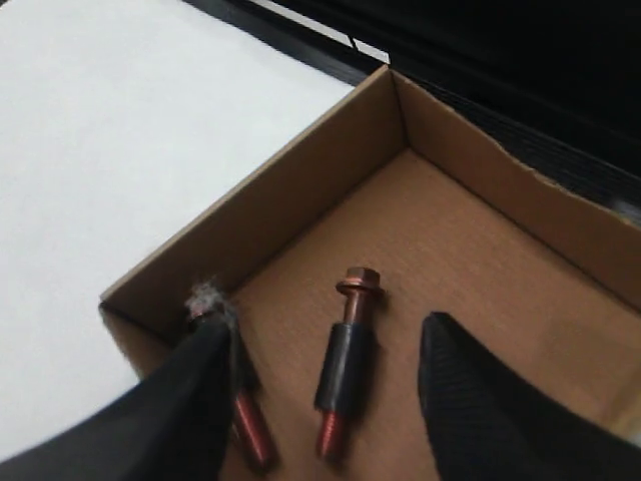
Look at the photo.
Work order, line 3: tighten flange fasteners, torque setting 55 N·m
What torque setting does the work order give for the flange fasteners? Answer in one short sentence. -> The torque setting is 55 N·m.
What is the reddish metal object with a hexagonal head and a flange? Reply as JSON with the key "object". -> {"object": "bolt"}
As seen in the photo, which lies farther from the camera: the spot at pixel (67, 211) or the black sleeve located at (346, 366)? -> the spot at pixel (67, 211)
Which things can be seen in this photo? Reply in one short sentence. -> There is an open box on a white surface with two bolts in black sleeves inside it, and dark gripper fingers in front.
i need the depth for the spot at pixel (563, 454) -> 6.9 cm
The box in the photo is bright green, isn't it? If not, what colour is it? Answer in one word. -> Brown
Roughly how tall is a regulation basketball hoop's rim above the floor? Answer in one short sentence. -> The rim is about 3.05 metres, or 10 feet, above the floor.
